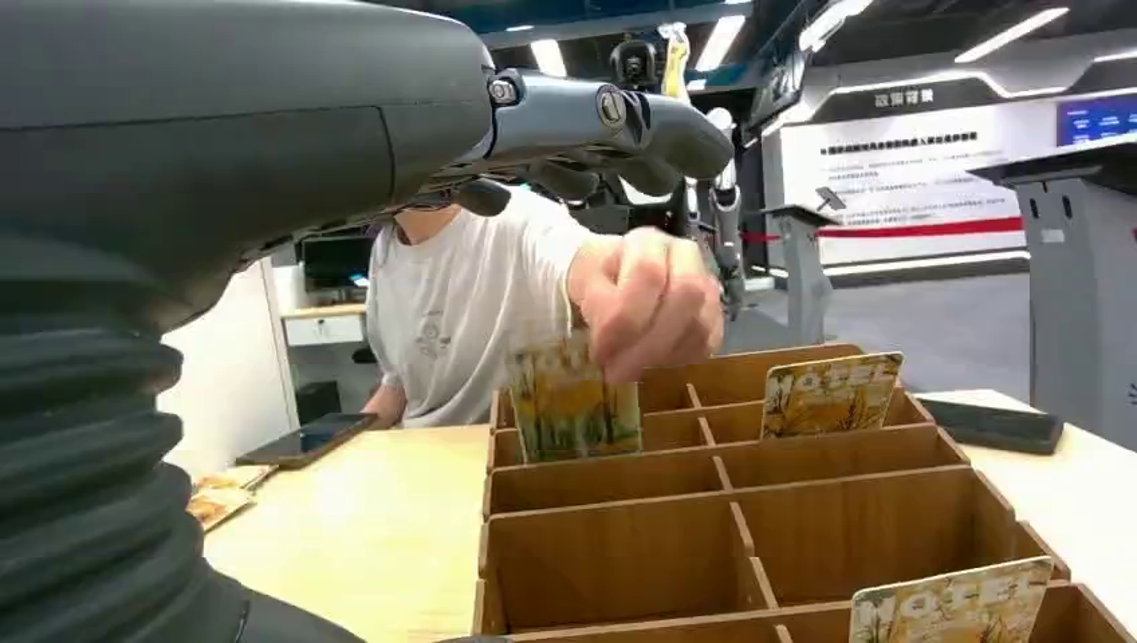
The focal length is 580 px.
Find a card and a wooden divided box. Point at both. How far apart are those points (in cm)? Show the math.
Card: pixel (830, 394), depth ~ 23.8 cm
Wooden divided box: pixel (708, 539), depth ~ 23.1 cm
Gap across the image ~ 7.8 cm
Depth gap = 23.8 - 23.1 = 0.7 cm
Distance = sqrt(gap across the image**2 + depth gap**2) = sqrt(7.8**2 + 0.7**2) = 7.8 cm
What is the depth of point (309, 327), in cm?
269.2
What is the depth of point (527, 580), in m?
0.235
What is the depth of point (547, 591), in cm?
23.6
